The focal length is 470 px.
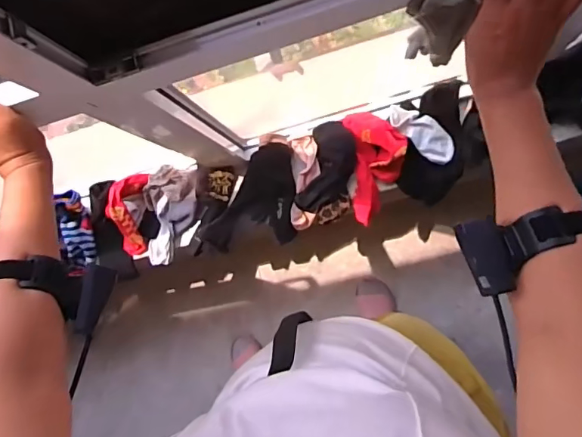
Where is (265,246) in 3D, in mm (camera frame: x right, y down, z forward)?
(-78, 87, 1456)

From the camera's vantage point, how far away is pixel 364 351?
510mm

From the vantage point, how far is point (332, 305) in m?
1.437

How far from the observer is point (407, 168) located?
3.077 ft

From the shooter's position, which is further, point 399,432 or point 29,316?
point 29,316

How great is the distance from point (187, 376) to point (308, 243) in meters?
0.566

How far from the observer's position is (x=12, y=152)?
486 millimetres

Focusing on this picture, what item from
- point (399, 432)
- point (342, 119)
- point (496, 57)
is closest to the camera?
point (399, 432)

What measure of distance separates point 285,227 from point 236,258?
0.521 meters

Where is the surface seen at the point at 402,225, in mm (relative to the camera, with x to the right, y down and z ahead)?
(325, 21, 1385)

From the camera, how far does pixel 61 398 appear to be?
1.284 feet

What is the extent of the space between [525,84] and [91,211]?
34.56 inches

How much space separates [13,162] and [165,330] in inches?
43.28

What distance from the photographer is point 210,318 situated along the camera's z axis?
1.502 m

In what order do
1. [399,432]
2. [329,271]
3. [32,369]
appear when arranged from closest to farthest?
[399,432] < [32,369] < [329,271]

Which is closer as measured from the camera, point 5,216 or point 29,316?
point 29,316

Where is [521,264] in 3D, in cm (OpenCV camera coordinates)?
(20.4, 4.1, 42.2)

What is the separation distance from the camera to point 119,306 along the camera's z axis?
149.6 cm

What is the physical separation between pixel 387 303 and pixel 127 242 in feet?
2.501

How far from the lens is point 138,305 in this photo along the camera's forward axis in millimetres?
1493

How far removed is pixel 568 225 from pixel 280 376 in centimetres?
28.8

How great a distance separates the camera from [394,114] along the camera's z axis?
3.037 ft
